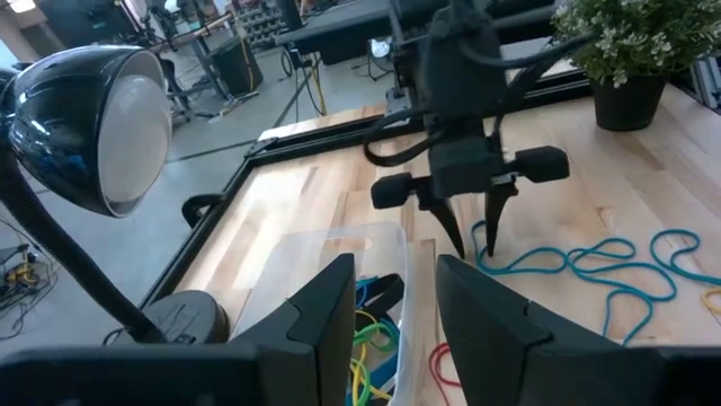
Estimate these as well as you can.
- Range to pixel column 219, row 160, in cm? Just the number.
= 316.8
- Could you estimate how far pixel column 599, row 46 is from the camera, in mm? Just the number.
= 416
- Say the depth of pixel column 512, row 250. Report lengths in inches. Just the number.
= 15.0
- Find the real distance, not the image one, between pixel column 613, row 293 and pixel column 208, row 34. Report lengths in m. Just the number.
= 4.652
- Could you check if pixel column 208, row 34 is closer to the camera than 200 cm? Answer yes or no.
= No
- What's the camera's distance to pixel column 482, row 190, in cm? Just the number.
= 30.2
